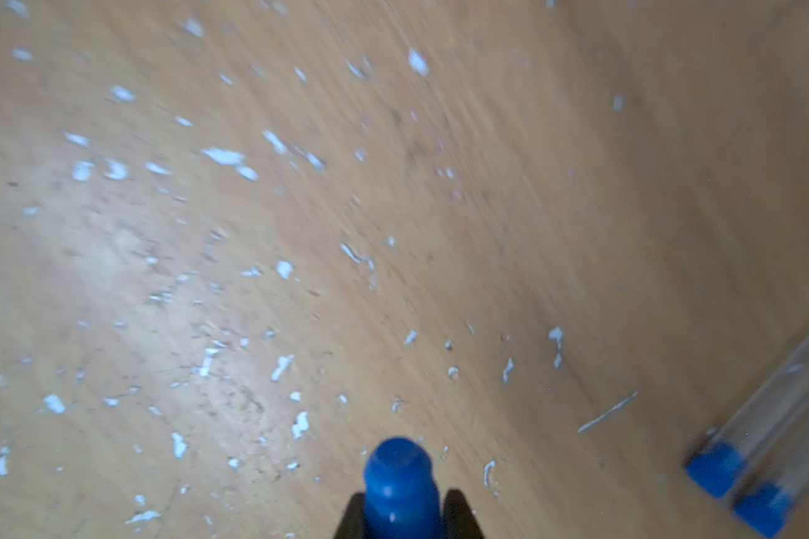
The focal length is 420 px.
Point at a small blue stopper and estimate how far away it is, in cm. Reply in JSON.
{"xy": [763, 508], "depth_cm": 18.3}
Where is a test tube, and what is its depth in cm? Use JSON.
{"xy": [755, 428], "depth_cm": 18.7}
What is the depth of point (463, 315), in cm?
17.2
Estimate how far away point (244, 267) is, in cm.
16.5
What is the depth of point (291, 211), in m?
0.16
